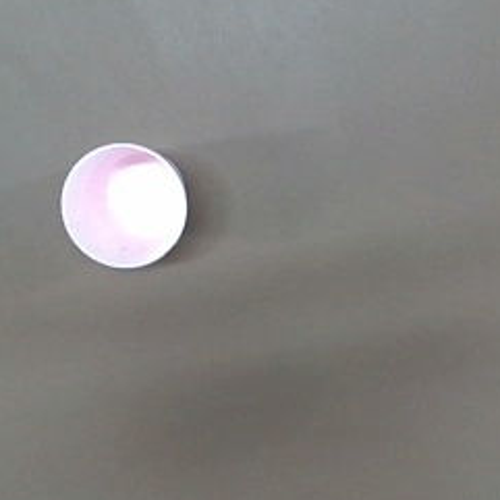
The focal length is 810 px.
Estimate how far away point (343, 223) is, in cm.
57.8
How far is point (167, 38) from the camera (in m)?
0.55
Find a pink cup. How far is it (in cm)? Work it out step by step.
Position in the image: (125, 206)
Endpoints: (61, 206), (187, 206)
Apparent size = 187 - 61 = 126 px
Actual size ≈ 8.5 cm
Depth = focal length · actual size / apparent size = 810 · 8.5 / 126 = 54.6 cm
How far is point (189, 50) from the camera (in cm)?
55.0
